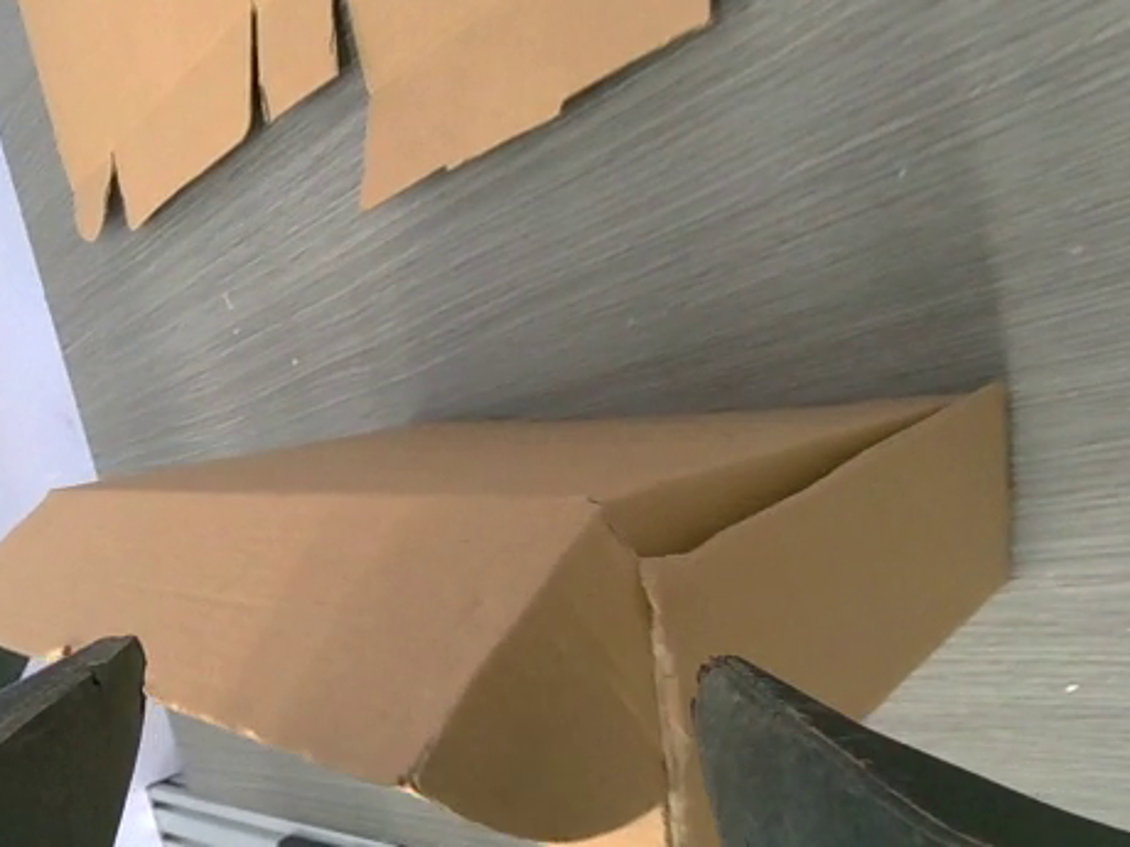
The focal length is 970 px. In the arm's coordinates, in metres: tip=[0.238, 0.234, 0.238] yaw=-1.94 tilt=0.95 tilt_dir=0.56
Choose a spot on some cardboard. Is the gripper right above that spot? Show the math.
Cardboard: at (465, 612)
Going straight down, the gripper lands at: (453, 657)
Error right in the image ~ -0.007 m
Error up in the image ~ 0.004 m
Image right, in the arm's axes = (cos(yaw), sin(yaw)) = (cos(-1.94), sin(-1.94)) = (-0.361, -0.933)
Image up, in the arm's axes = (-sin(yaw), cos(yaw)) = (0.933, -0.361)
Move = error right * image right + error up * image up = -0.007 * (-0.361, -0.933) + 0.004 * (0.933, -0.361) = (0.006, 0.005) m
Goal = tip + move = (0.238, 0.234) + (0.006, 0.005) = (0.244, 0.239) m
Length of the move = sqrt(0.006**2 + 0.005**2) = 0.008 m
Lined up (within 0.02 m)? 0.008 < 0.02, so yes
